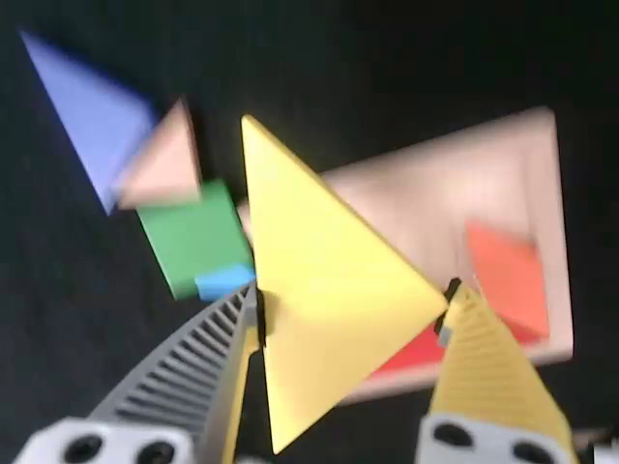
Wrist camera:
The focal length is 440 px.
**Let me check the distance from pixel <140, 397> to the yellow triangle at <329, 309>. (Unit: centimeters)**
5.3

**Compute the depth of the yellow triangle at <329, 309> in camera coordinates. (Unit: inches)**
4.7

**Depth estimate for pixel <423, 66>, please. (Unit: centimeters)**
14.7

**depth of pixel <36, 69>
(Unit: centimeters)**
15.4

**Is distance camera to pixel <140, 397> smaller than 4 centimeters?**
No.

